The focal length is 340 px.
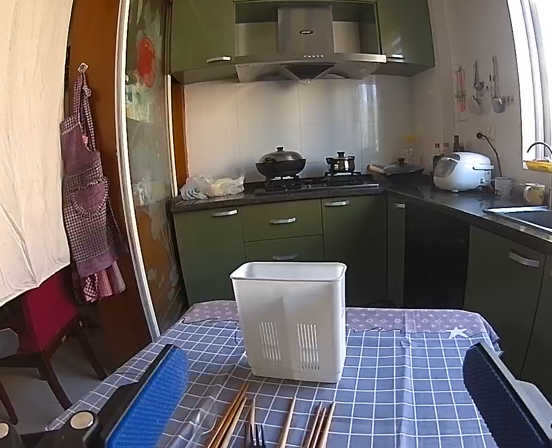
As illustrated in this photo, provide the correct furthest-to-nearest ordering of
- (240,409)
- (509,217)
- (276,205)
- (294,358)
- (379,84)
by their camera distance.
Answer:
(379,84), (276,205), (509,217), (294,358), (240,409)

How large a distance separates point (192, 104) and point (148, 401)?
2493 millimetres

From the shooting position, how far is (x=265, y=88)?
91.67 inches

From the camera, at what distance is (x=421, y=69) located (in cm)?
208.4

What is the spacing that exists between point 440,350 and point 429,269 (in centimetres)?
109.6

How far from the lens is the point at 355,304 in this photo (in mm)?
2112

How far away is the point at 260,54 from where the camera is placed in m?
1.860

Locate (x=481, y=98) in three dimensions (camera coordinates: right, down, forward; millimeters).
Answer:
(1164, -771, 1615)

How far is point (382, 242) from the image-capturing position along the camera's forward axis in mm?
2014

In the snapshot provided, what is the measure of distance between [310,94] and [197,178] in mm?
1012

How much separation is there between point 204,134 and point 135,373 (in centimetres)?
210.5

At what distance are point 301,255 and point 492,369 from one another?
1944mm

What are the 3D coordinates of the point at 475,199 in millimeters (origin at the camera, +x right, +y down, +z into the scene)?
(899, -129, 1346)

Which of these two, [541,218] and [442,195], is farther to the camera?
[442,195]

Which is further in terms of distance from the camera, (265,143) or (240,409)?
(265,143)

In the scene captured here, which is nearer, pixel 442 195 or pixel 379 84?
pixel 442 195

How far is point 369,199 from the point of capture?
1945 mm

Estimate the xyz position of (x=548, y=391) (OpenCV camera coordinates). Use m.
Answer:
(0.746, 0.456, 0.623)

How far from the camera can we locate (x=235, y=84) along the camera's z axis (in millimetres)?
2314

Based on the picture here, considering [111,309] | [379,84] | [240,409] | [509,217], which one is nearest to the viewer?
[240,409]

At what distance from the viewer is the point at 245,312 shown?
1.412ft

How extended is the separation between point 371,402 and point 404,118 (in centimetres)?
244.4

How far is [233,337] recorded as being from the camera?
580 mm
